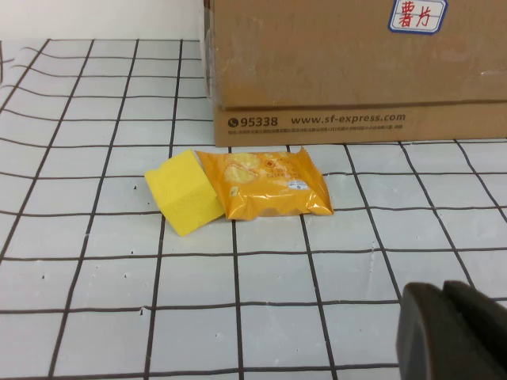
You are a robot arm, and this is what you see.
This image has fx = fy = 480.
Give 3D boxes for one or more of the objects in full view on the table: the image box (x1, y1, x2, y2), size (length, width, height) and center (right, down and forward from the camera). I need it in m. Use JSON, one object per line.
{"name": "yellow cube", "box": [145, 150, 224, 236], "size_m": [0.041, 0.040, 0.038], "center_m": [-0.049, 0.006, 0.325]}

